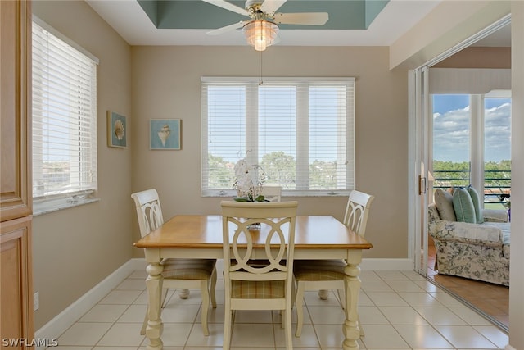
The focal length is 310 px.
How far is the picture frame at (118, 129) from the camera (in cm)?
317.5
